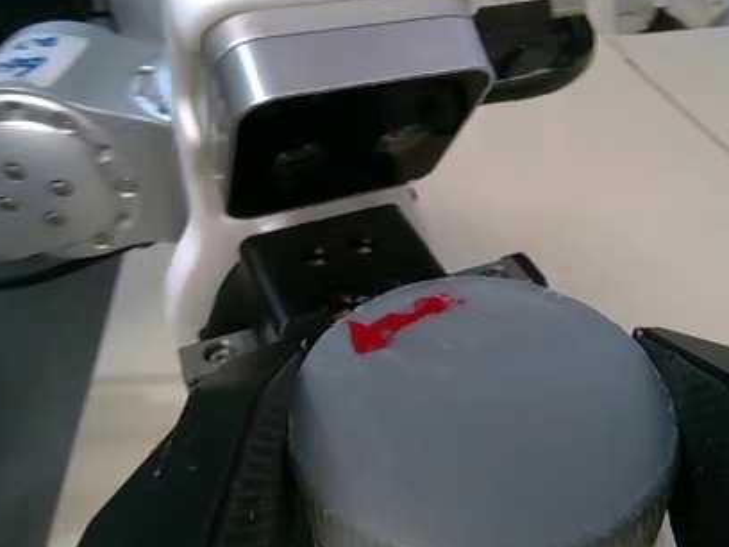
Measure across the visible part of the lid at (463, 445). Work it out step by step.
Physical span ~ 4.6 cm
Endpoints: (293, 445), (676, 445)
Span in the image = 676 - 293 = 383 px
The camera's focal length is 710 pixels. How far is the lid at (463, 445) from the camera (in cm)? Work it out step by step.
Distance from the camera = focal length * physical span / span in the image = 710 * 4.6 / 383 = 8.5 cm
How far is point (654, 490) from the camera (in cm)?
7.7
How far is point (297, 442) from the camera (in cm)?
8.7
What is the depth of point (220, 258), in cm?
15.4
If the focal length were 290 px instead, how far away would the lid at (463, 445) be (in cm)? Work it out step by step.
Distance from the camera = focal length * physical span / span in the image = 290 * 4.6 / 383 = 3.5 cm
